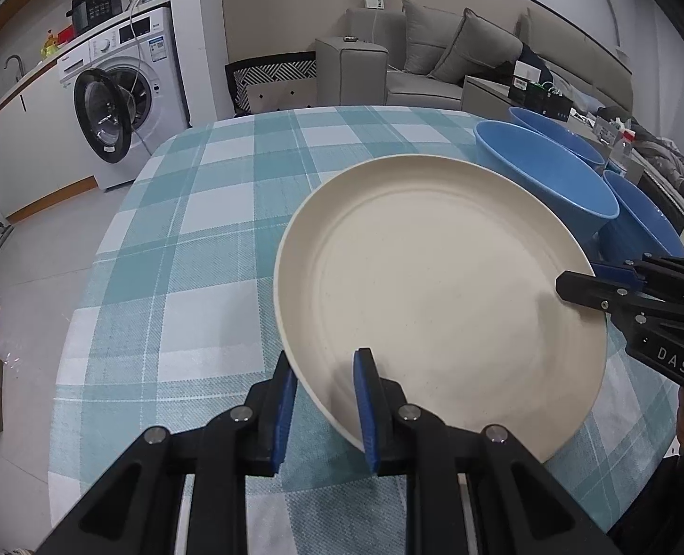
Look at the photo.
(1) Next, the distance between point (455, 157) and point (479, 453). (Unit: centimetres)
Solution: The straight-line distance between point (455, 157) and point (479, 453) is 39.5 cm.
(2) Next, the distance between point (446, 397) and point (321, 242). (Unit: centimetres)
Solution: The straight-line distance between point (446, 397) and point (321, 242) is 10.8 cm.
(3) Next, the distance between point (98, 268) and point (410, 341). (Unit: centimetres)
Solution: The straight-line distance between point (98, 268) and point (410, 341) is 29.5 cm.
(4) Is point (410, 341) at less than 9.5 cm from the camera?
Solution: nope
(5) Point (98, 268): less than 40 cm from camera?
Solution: yep
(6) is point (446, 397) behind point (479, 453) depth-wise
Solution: yep
